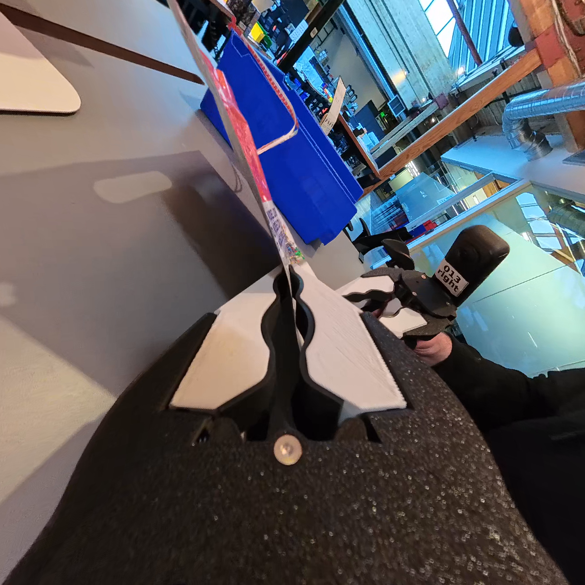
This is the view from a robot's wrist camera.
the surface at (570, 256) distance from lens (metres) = 3.09
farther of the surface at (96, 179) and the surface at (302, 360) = surface at (96, 179)
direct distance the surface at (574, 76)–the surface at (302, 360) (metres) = 4.76
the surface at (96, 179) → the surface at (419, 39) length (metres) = 7.38
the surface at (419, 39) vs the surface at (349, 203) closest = surface at (349, 203)
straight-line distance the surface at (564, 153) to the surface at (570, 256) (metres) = 1.40
